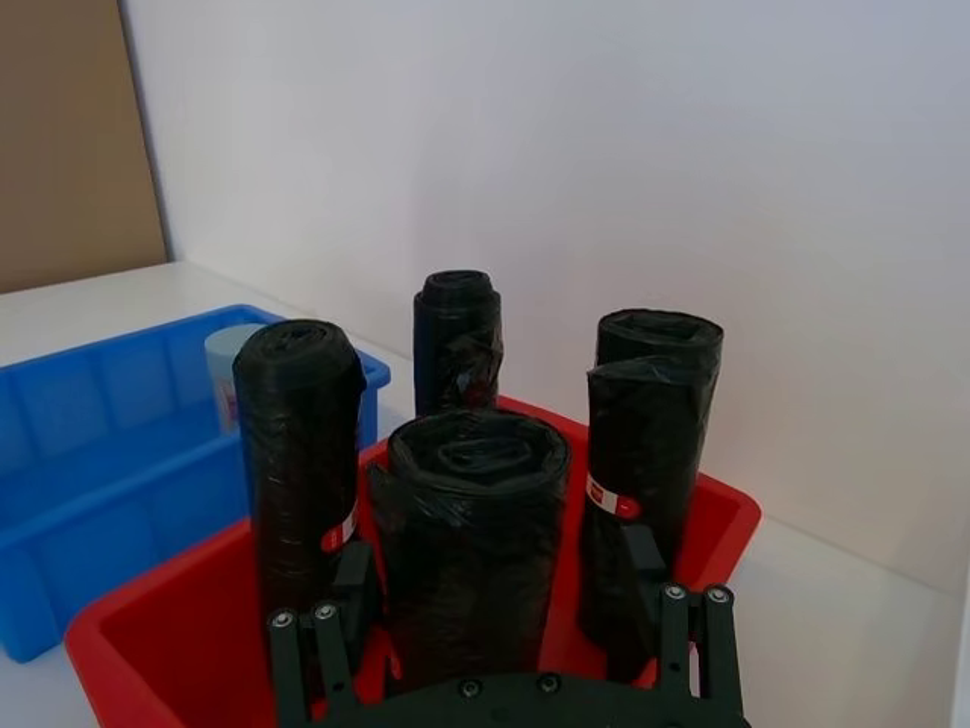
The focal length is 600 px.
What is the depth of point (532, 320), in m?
0.461
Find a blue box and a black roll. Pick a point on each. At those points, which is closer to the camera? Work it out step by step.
Blue box: pixel (82, 530), depth ≈ 26.3 cm
Black roll: pixel (470, 493), depth ≈ 13.5 cm
Comparison: 13.5 < 26.3
Closer: black roll
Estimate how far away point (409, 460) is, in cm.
14.6
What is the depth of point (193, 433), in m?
0.438
